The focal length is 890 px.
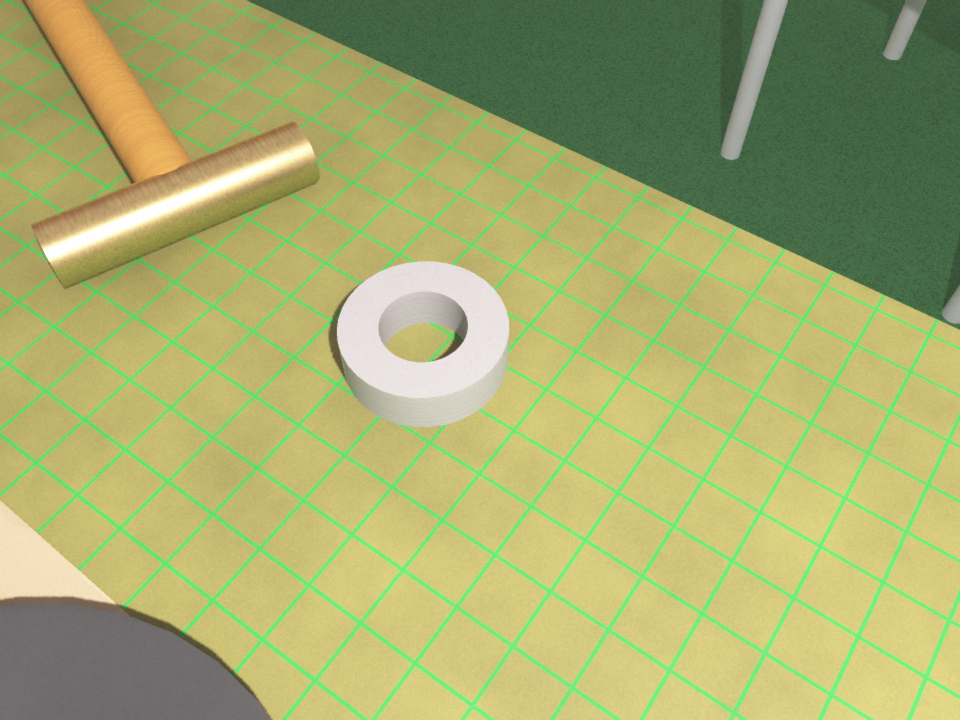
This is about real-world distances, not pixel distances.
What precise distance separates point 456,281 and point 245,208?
0.100m

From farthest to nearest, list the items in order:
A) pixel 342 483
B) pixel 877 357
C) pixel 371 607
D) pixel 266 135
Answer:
pixel 266 135 → pixel 877 357 → pixel 342 483 → pixel 371 607

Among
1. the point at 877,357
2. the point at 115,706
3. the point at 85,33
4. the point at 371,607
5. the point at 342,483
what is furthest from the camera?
the point at 85,33

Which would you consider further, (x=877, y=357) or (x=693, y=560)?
(x=877, y=357)

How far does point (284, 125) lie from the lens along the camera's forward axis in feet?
1.220

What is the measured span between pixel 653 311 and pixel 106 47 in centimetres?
27.3

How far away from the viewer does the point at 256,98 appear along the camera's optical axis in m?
0.420

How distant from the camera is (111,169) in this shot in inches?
15.43

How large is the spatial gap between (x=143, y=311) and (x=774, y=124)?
119.2 centimetres

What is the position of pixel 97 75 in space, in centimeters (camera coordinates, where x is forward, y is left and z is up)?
(39.0, 16.7, 12.4)

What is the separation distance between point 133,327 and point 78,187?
0.086 m

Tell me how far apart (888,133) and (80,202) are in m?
1.254

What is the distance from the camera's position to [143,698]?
0.248 metres

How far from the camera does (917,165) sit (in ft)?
4.219

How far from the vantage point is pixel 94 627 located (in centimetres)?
25.3

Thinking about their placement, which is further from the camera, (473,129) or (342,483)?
(473,129)

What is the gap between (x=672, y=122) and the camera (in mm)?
1339

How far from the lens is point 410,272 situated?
33.3 cm

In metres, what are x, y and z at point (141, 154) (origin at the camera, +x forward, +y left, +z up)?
(0.362, 0.137, 0.083)

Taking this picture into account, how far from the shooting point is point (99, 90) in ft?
1.267

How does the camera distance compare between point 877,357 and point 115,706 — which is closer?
point 115,706

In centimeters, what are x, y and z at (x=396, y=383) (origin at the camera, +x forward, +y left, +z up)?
(30.4, 2.8, -0.8)

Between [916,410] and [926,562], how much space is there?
0.194 feet
